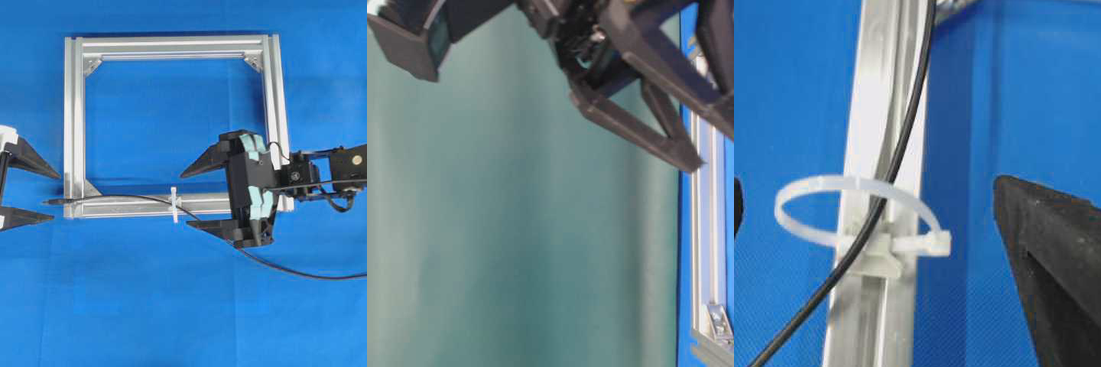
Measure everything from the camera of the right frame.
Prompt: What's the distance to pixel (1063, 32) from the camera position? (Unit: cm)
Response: roughly 32.6 cm

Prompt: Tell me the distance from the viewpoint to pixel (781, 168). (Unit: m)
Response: roughly 0.282 m

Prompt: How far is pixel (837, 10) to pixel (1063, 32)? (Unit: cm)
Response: roughly 10.3 cm

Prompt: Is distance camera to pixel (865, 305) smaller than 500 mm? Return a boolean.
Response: true

